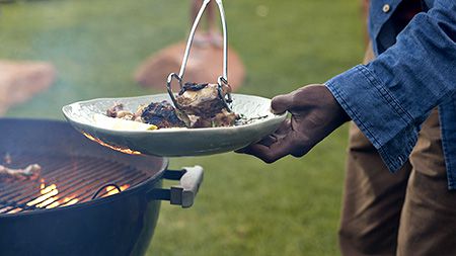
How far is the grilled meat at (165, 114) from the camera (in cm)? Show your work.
Opposite edges: (141, 110), (185, 126)
Real size: about 12.8 cm
Apparent size = sqrt((185 - 141)^2 + (126 - 110)^2) = 47 px
Focal length: about 710 px
Distance = focal length * real size / apparent size = 710 * 12.8 / 47 = 193.4 cm
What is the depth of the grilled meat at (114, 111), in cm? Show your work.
Opposite edges: (121, 103), (109, 116)
Real size: about 5.2 cm
Apparent size = sqrt((121 - 109)^2 + (116 - 103)^2) = 18 px
Distance = focal length * real size / apparent size = 710 * 5.2 / 18 = 205.1 cm
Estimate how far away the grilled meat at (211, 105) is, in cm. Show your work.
Opposite edges: (176, 95), (239, 117)
Real size: about 18.3 cm
Apparent size = sqrt((239 - 176)^2 + (117 - 95)^2) = 67 px
Distance = focal length * real size / apparent size = 710 * 18.3 / 67 = 193.9 cm
